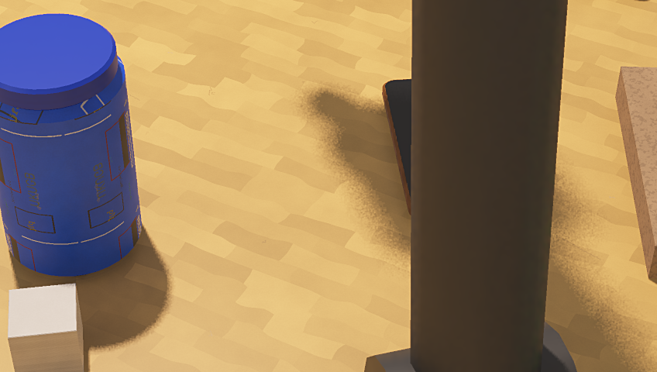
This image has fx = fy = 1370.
Is it the case that pixel (439, 11) is closer to the camera than the block at (46, 329)?
Yes.
How far is the block at (46, 329) from the jar at (65, 146)?
Approx. 0.105 m.
Work out how far pixel (439, 11) is from pixel (498, 32).
Approx. 0.023 m.
